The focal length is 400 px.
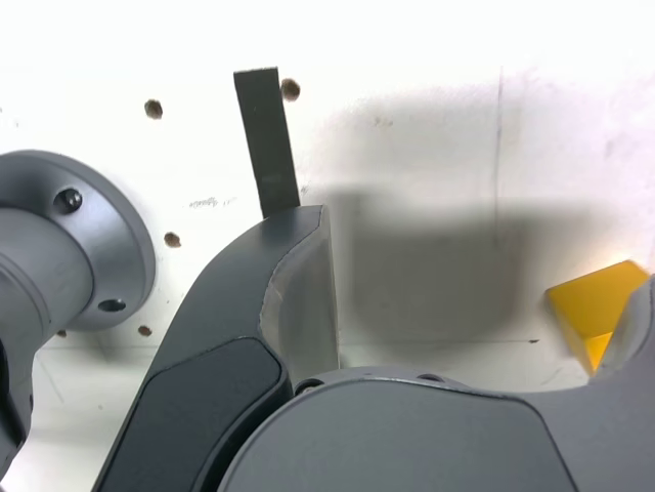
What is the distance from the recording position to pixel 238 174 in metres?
0.191

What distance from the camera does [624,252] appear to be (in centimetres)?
18.9

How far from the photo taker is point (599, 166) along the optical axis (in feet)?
0.566

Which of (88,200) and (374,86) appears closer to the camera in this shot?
(374,86)

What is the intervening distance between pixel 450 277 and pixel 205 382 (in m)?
0.161

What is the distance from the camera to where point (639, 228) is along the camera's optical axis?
18.3 cm

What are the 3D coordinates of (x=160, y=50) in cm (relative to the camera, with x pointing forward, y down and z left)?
(17.0, -8.4, 7.0)

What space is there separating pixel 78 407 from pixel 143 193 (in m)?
0.185

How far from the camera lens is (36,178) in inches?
7.32

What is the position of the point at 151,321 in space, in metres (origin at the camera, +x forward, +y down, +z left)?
(0.240, 0.045, 0.104)

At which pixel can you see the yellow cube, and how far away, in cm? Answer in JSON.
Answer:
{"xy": [592, 304], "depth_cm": 18.2}

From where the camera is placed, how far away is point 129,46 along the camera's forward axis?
17.0cm

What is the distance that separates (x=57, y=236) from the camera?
0.186 meters

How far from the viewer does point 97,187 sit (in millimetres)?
193

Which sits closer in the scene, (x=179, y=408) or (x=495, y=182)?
(x=179, y=408)

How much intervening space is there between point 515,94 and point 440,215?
0.196 feet

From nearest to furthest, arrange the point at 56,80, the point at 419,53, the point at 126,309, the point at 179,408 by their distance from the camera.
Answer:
the point at 179,408 → the point at 419,53 → the point at 56,80 → the point at 126,309

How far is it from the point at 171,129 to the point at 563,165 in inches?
6.98
